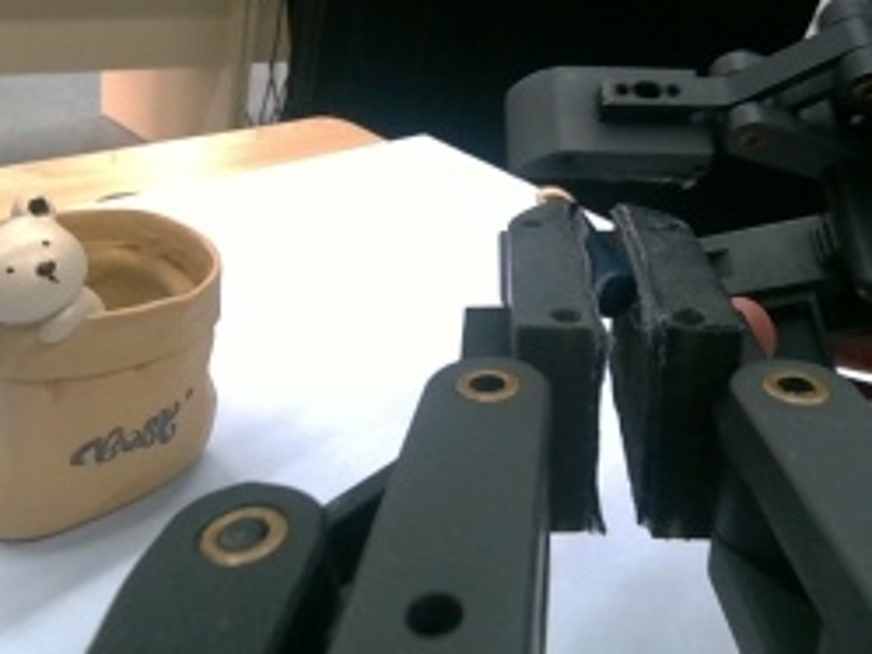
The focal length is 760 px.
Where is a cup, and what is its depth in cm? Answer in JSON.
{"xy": [64, 396], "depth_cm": 20.8}
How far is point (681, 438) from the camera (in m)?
0.09
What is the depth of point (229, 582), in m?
0.05
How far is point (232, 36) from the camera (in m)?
1.85
